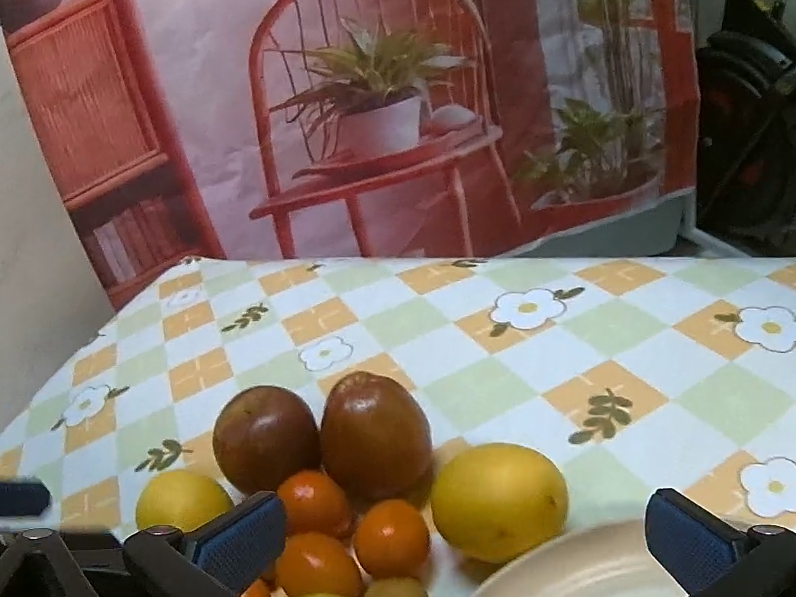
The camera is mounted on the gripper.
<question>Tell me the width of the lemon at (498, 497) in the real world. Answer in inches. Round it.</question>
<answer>about 2 inches</answer>
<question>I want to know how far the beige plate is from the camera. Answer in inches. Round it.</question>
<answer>about 9 inches</answer>
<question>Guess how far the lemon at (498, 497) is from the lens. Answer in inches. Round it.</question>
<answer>about 9 inches</answer>
